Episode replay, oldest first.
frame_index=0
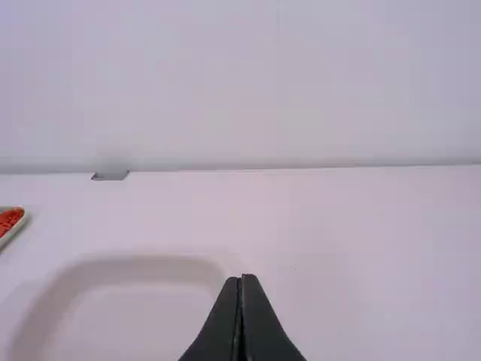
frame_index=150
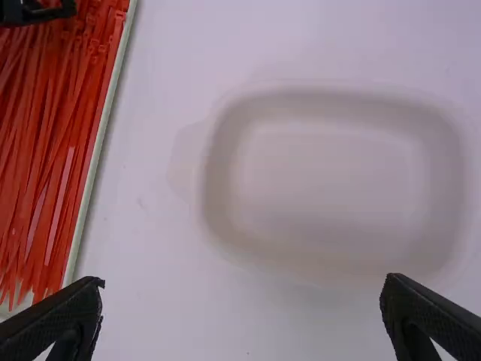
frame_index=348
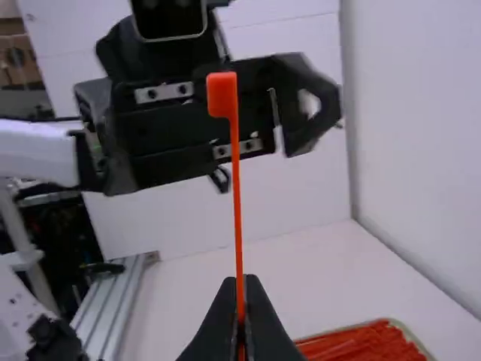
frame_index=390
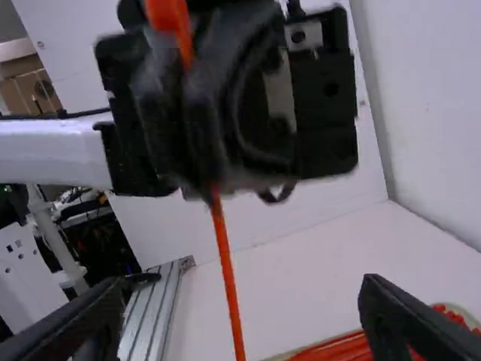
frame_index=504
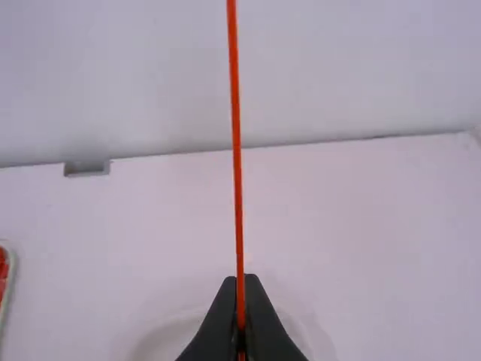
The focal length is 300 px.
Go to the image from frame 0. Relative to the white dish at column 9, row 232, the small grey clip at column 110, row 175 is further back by 169 mm.
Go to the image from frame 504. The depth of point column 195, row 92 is 442 mm.
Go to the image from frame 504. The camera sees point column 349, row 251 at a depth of 431 mm.
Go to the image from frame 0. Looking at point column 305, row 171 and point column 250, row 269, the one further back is point column 305, row 171.
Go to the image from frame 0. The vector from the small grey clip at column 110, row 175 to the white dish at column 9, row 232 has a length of 200 mm.
